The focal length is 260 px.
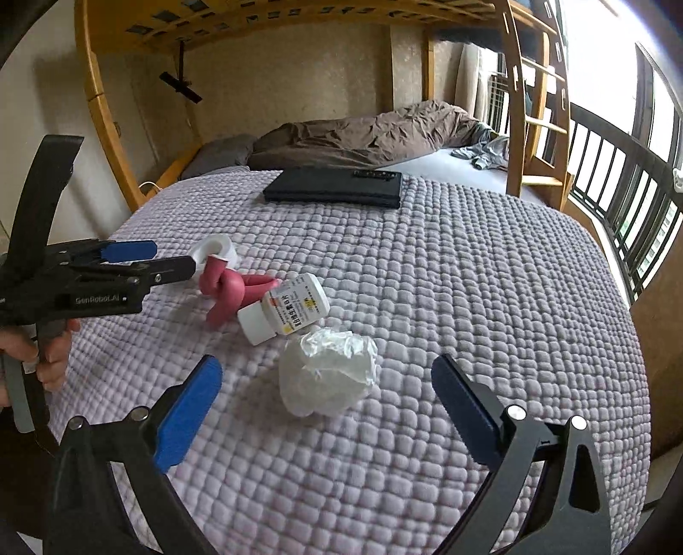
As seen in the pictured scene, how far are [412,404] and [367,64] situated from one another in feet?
7.862

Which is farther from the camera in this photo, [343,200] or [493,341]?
[343,200]

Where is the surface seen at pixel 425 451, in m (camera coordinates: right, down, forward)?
(0.050, 0.085, 0.111)

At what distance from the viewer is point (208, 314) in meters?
0.174

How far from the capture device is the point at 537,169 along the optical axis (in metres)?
0.987

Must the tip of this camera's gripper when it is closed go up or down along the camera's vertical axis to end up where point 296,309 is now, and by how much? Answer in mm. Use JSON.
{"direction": "up", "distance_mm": 24}

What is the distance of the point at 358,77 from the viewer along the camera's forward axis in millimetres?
1652

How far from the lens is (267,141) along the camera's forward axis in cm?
145.6

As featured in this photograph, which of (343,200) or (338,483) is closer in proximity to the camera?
(338,483)

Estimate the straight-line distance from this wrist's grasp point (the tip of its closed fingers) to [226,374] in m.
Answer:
0.073

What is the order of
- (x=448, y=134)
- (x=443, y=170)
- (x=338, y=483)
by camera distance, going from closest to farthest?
1. (x=338, y=483)
2. (x=443, y=170)
3. (x=448, y=134)

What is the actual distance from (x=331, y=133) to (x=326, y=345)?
1616 mm

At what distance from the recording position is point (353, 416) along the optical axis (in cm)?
13.0

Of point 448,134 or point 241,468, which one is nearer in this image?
point 241,468

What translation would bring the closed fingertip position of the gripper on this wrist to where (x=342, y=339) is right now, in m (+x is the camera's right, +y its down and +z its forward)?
(0.006, -0.012, -0.003)

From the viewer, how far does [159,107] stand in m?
1.388

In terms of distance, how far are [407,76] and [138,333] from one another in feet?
7.868

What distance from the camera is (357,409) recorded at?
132 mm

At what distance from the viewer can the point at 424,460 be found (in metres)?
0.108

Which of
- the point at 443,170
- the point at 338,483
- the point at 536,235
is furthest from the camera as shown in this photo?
the point at 443,170

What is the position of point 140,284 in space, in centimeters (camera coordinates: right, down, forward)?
(-11.5, -0.2, 13.0)

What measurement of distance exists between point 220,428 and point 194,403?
63 millimetres

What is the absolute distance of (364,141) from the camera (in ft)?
4.520

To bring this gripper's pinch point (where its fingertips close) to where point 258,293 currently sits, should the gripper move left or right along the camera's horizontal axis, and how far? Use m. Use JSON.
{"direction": "left", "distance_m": 0.049}

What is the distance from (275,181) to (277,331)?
210 millimetres

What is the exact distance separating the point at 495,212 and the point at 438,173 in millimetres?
1113

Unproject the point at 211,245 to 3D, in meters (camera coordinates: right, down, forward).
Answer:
(-0.107, -0.038, 0.223)
